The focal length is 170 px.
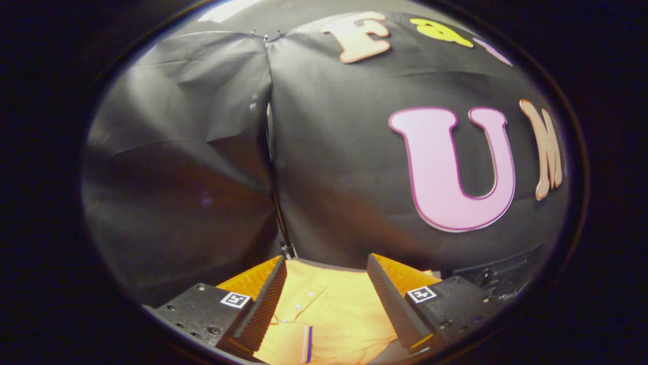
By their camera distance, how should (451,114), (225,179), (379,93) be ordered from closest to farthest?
1. (451,114)
2. (379,93)
3. (225,179)

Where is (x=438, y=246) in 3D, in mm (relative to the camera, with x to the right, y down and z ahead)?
(205, 121, 242)

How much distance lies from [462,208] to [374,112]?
0.815ft

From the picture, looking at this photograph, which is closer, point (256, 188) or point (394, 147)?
point (394, 147)

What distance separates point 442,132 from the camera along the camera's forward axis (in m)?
0.21

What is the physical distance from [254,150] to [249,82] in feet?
0.79

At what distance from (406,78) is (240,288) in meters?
0.40

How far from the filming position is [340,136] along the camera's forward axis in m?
0.29

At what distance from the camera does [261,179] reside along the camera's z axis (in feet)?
1.18

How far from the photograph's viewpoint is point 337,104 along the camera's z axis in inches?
11.00

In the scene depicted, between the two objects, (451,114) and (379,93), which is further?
(379,93)

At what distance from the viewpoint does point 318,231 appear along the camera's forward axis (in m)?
0.34

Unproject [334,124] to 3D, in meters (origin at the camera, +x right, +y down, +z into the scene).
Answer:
(0.013, -0.139, 0.289)

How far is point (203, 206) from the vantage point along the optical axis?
0.26 meters

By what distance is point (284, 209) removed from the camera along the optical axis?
1.207ft

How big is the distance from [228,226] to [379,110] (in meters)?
0.40

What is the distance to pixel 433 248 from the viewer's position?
0.25m

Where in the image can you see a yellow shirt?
[334,314]
